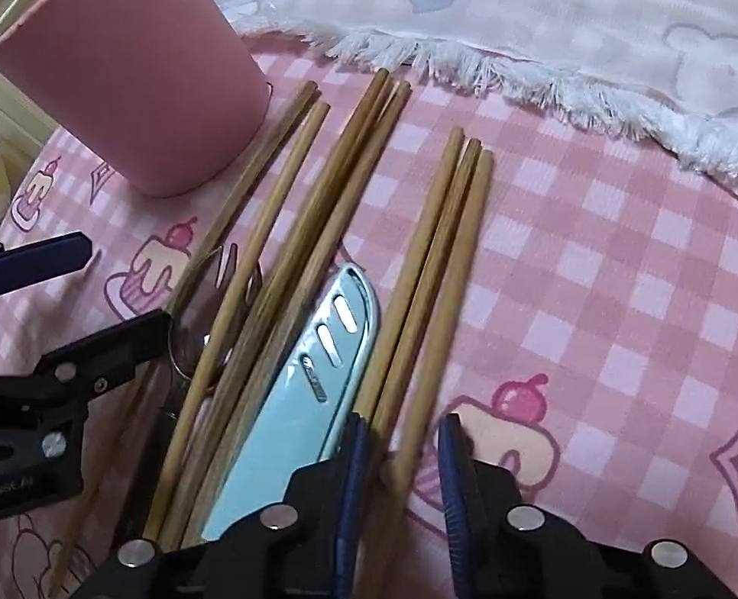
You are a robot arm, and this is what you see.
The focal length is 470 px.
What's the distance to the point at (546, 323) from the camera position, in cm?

Around 12.8cm.

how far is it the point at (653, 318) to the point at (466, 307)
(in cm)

Best guess: 5.6cm.

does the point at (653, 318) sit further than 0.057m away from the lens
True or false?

True.

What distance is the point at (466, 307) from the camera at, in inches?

Roughly 5.4in.

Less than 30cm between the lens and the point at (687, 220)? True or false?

True.

